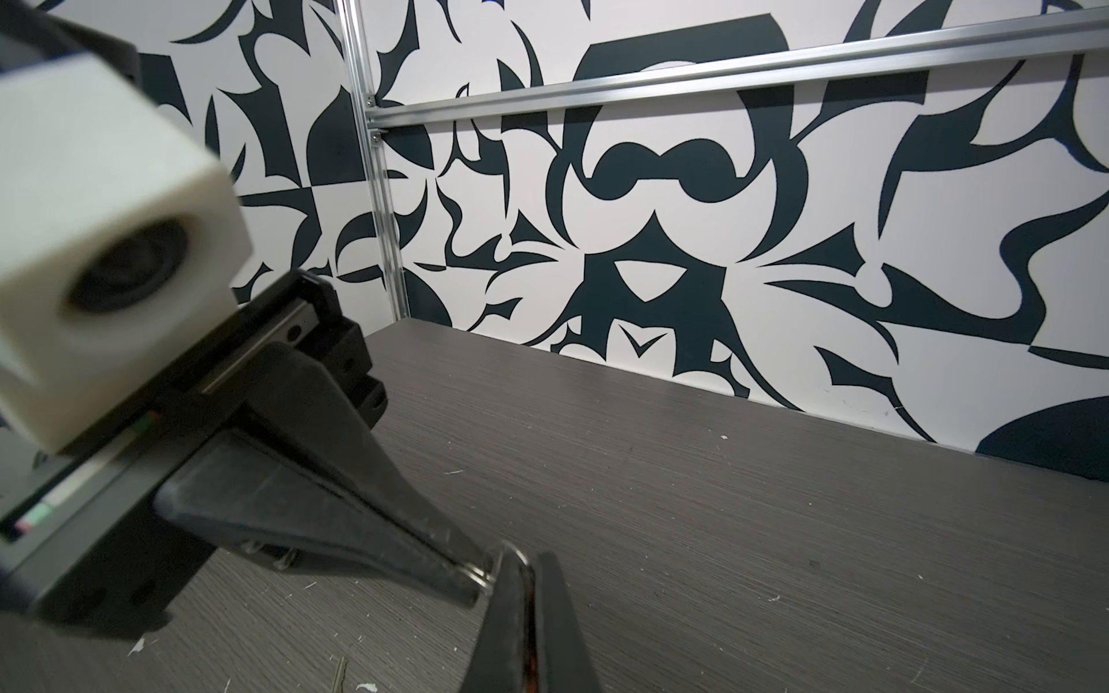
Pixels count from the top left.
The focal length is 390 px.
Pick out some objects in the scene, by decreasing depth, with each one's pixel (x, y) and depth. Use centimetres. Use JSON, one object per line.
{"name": "aluminum frame", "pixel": [357, 62], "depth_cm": 73.8}
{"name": "aluminum frame", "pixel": [585, 86], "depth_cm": 55.5}

